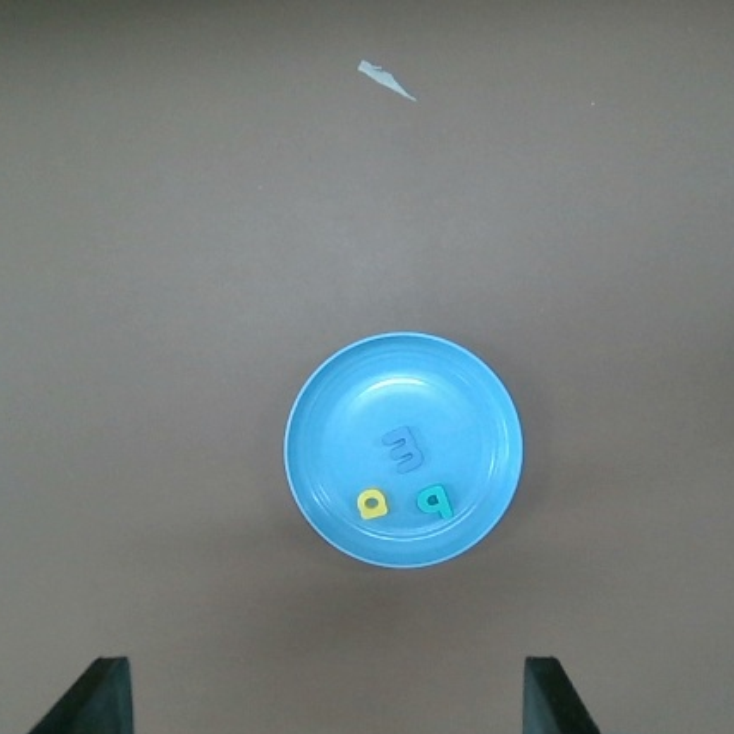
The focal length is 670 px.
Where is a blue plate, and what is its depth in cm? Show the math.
Pixel: (403, 430)
Opposite edges: (286, 450), (521, 450)
Span in the image = 521 - 286 = 235 px
Actual span ≈ 19.6 cm
Depth = focal length * actual span / span in the image = 670 * 19.6 / 235 = 55.9 cm
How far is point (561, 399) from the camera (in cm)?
57.4
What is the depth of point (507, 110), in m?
0.551
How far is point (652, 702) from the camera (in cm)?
59.8
